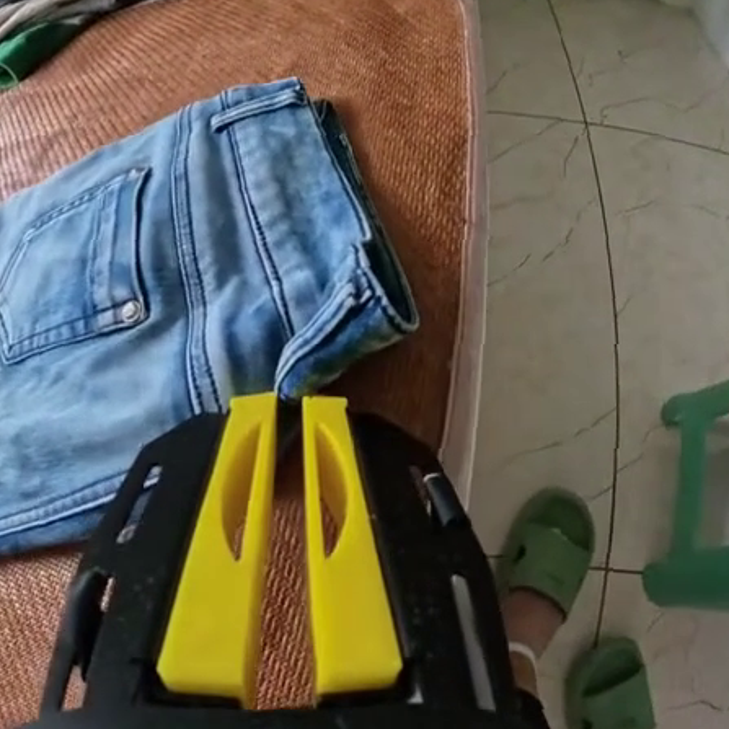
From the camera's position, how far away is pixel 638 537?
1.877 ft

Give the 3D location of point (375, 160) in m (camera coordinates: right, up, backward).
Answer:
(0.008, 0.116, -0.250)

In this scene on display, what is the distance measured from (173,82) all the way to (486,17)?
1127 millimetres

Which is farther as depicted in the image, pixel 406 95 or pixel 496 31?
pixel 496 31

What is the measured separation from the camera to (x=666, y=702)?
0.474 meters

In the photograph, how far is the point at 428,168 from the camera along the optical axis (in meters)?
0.247

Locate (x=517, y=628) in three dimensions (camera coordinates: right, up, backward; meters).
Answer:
(0.188, -0.301, -0.467)

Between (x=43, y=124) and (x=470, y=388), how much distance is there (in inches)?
17.81

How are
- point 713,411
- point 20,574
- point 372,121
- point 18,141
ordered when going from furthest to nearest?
1. point 713,411
2. point 18,141
3. point 372,121
4. point 20,574

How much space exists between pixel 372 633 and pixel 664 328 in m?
0.799

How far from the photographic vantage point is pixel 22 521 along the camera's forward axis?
0.180m

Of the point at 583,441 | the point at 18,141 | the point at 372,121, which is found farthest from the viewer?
the point at 583,441

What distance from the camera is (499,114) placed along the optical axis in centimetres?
88.6

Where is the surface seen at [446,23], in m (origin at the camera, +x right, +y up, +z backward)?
(0.072, 0.271, -0.311)

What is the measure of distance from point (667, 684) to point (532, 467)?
15.62 inches

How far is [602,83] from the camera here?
0.901m

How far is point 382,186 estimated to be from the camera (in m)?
0.242

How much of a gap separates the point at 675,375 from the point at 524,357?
25.8 centimetres

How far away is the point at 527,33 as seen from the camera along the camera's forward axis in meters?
0.999

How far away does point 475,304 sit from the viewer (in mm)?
221

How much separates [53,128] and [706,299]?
3.144 feet

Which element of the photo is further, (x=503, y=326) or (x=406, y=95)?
(x=503, y=326)

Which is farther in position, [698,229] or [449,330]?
[698,229]
